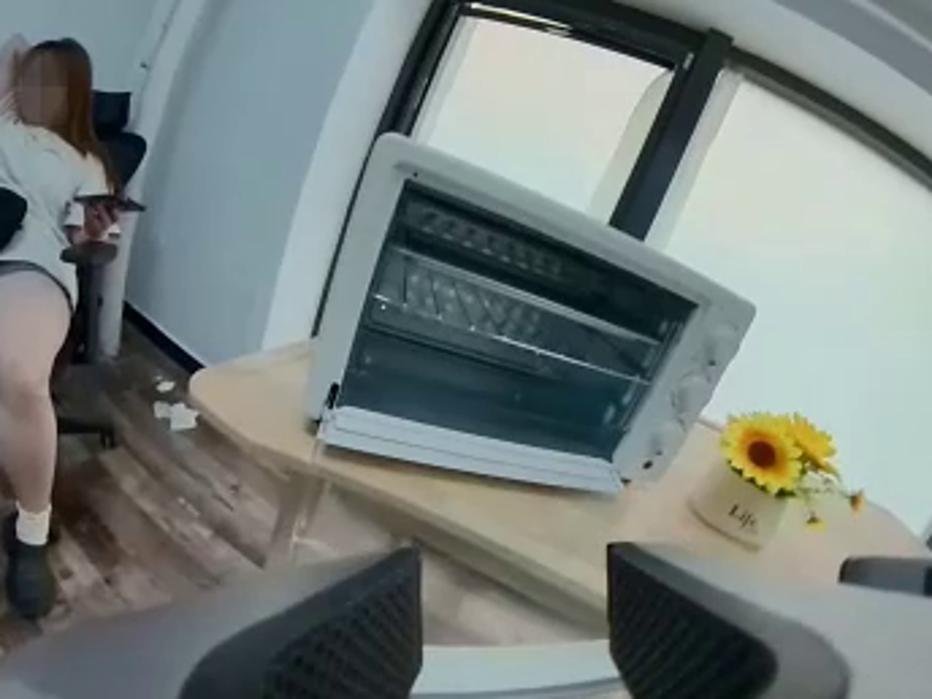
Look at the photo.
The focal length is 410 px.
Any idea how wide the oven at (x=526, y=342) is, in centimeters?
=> Probably around 25.5 centimeters.
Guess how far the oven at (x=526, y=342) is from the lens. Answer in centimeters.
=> 39.0 centimeters, roughly.
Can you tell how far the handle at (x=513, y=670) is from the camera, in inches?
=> It's 8.3 inches away.
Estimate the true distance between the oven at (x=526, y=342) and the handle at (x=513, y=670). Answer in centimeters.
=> It comes to 26.9 centimeters.
